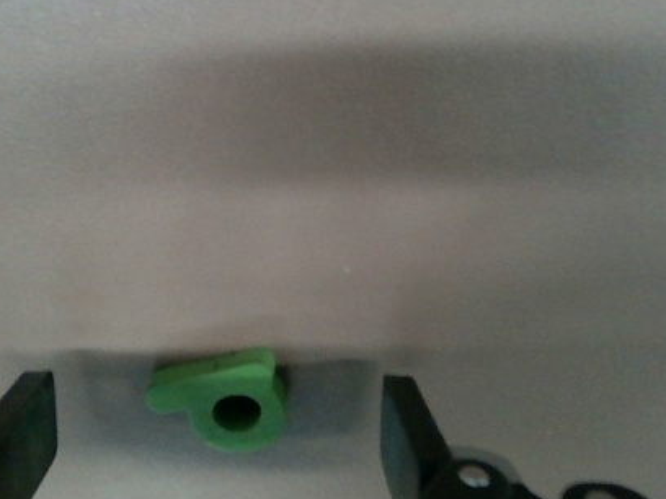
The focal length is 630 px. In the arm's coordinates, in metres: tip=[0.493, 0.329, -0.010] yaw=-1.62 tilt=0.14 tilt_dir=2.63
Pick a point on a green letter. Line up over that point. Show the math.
Green letter: pixel (221, 398)
Going straight down, the gripper lands at: (223, 396)
Offset right in the picture ≈ 0.001 m
Offset up in the picture ≈ 0.006 m
Picture right, in the arm's axes = (cos(yaw), sin(yaw)) = (cos(-1.62), sin(-1.62)) = (-0.049, -0.999)
Picture up, in the arm's axes = (-sin(yaw), cos(yaw)) = (0.999, -0.049)
Move = offset right * picture right + offset up * picture up = 0.001 * (-0.049, -0.999) + 0.006 * (0.999, -0.049) = (0.006, -0.001) m
New position = tip + move = (0.493, 0.329) + (0.006, -0.001) = (0.499, 0.328) m
Length of the move = sqrt(0.006^2 + (-0.001)^2) = 0.006 m
Lined up to begin with (within 0.02 m)? 0.006 < 0.02, so yes
